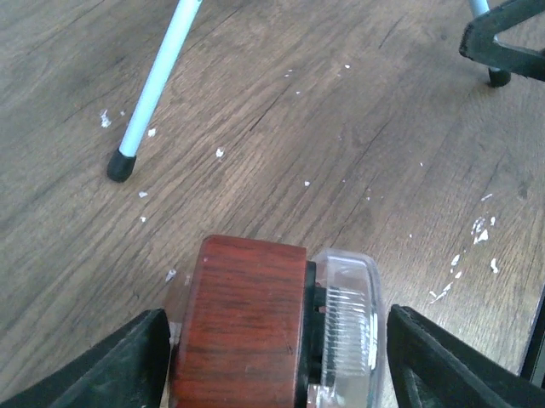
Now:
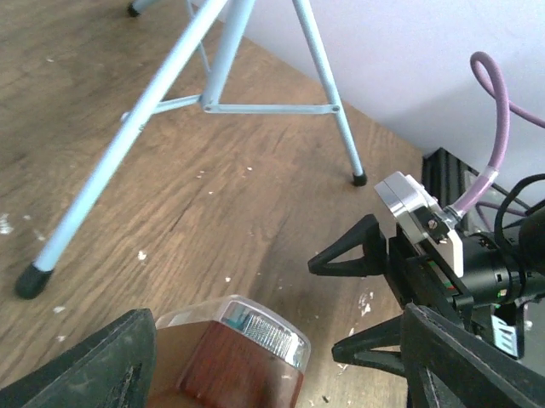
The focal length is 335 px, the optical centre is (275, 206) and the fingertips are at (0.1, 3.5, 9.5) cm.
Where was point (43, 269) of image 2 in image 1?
[125, 154]
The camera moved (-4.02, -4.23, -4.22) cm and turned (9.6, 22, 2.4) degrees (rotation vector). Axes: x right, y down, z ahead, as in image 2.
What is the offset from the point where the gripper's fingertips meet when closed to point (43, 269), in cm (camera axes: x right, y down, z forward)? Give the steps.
Same point in image 1: (125, 154)
Lens distortion: small
Without the rotation = (125, 154) rotated by (-9.6, -22, -2.4) degrees = (-71, 215)
Disparity in x = -71 − 43 = -114 px
Pixels from centre = -71 − 275 = -346 px
Depth = (focal length × move right − pixels from centre × move ahead) / disparity = (335 × (-4.02) − (-346) × (-4.22)) / (-114) = (-1346.7 − 1460.12) / (-114) = -2806.82 / (-114) = 24.6 cm
Right of the camera ≈ -17.4 cm
Down from the camera ≈ 4.6 cm
From the fingertips = (right, down, depth) − fingertips = (-17.4, 4.6, 24.6) − (0.1, 3.5, 9.5) = (-17.5, 1.1, 15.1) cm
Would closing now pinch that exact spot? no
